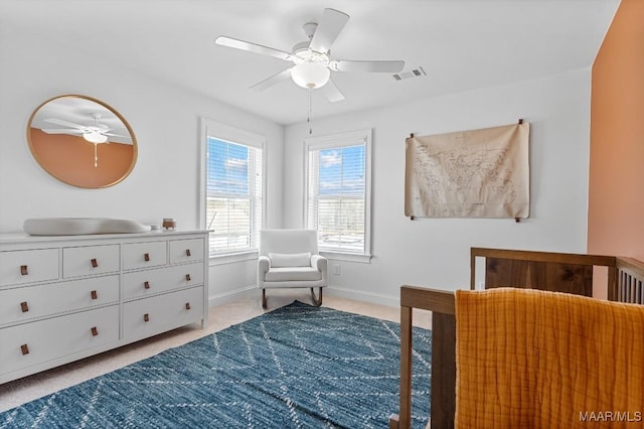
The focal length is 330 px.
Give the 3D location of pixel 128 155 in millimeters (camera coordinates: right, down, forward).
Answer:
(-1724, -524, 2941)

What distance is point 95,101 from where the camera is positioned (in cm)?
273

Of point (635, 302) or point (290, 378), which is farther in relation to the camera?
point (290, 378)

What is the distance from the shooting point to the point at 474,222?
131 inches

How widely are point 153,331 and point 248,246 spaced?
173 centimetres

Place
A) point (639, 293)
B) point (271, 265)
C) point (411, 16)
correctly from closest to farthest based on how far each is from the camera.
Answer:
point (639, 293) < point (411, 16) < point (271, 265)

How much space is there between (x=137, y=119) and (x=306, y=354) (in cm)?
255

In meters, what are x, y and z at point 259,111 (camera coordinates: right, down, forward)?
(-0.78, -1.27, 4.08)

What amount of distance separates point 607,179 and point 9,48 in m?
4.14

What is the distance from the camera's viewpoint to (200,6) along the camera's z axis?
2.02 m

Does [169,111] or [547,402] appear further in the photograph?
[169,111]

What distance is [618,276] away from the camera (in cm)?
174

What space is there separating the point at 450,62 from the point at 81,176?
3.14 meters

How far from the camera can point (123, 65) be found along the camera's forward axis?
9.42 ft

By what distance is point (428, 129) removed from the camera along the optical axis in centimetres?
361

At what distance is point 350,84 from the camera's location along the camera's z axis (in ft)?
10.5

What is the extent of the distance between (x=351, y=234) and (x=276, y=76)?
235 centimetres

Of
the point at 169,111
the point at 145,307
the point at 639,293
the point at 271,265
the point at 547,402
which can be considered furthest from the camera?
the point at 271,265

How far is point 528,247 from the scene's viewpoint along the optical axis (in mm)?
3080

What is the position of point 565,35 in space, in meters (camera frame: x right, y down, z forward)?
(1.68, -1.24, 2.29)

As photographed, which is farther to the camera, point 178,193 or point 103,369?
point 178,193

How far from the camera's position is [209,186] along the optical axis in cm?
374

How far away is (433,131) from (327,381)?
8.88 feet
